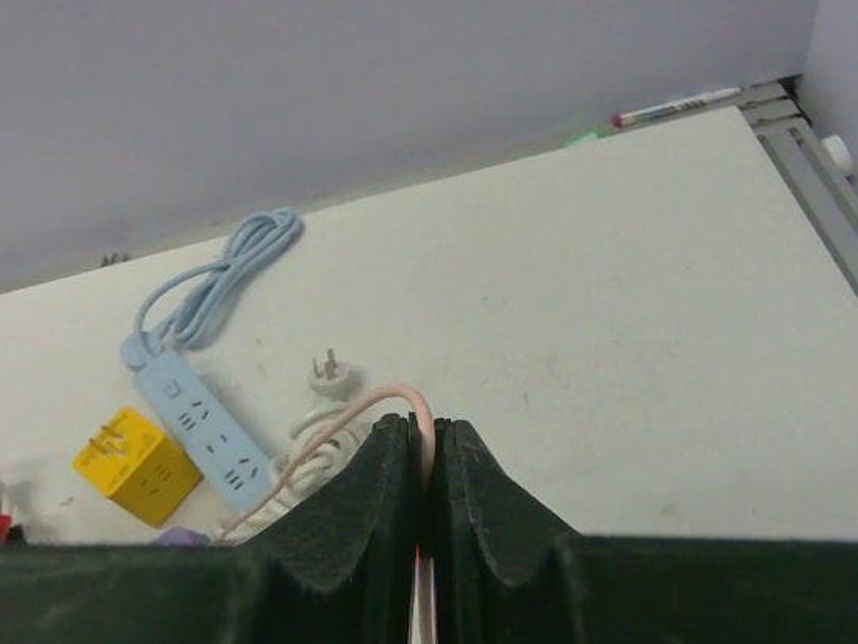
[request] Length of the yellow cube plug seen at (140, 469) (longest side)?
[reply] Best guess, 8.2 cm.
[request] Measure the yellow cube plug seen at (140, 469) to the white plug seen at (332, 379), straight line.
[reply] Somewhere around 15.9 cm.
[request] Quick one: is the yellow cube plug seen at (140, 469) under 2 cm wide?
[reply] Nope
